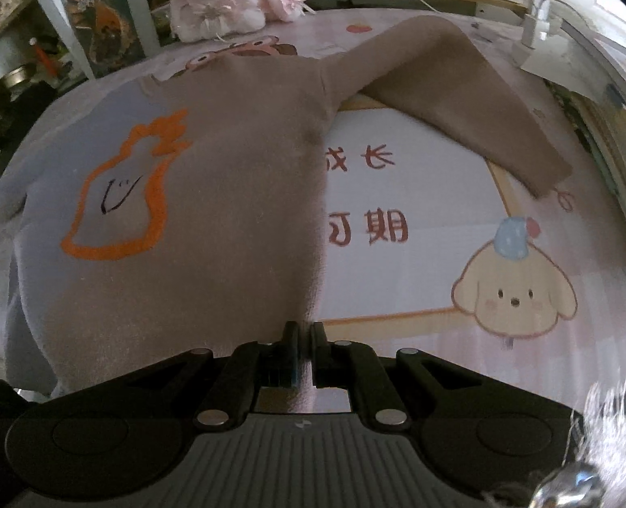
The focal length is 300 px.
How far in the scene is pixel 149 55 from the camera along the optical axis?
40.9cm

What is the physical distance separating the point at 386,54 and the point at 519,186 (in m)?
0.157

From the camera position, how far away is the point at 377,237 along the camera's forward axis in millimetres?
193

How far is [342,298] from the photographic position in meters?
0.179

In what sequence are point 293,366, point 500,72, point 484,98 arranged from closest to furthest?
point 293,366 → point 484,98 → point 500,72

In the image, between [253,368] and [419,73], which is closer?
[253,368]

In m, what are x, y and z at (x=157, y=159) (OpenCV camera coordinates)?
(-0.133, -0.082, 0.227)

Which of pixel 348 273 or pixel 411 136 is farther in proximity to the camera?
pixel 411 136

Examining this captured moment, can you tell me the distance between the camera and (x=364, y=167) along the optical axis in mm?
221

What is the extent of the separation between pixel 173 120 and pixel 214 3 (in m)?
0.262

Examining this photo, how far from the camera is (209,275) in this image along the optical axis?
6.68 inches

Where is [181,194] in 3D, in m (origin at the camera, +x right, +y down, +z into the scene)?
(-0.094, -0.043, 0.200)

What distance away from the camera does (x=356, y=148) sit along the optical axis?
0.756 feet

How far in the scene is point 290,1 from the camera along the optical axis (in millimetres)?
341

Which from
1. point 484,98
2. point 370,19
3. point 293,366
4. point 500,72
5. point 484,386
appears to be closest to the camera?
point 484,386

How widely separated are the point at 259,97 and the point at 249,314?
190 mm

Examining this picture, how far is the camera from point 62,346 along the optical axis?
14.6cm

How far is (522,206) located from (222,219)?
0.218 metres

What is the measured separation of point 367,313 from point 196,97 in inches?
10.53

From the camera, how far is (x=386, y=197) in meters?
0.206

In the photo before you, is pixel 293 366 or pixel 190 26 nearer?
pixel 293 366

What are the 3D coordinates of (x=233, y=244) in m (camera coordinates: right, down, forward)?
(-0.048, -0.006, 0.178)

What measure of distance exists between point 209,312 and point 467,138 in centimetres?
23.3
